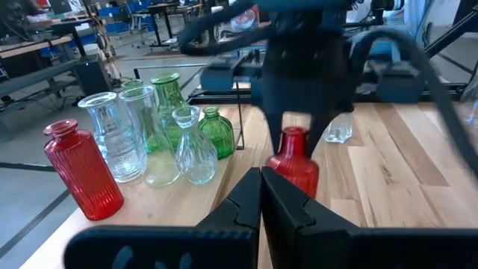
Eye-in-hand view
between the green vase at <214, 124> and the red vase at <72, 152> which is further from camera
The green vase, it's more distant.
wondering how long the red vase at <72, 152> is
Estimated 136 mm.
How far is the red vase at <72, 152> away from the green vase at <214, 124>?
Somewhere around 203 mm.
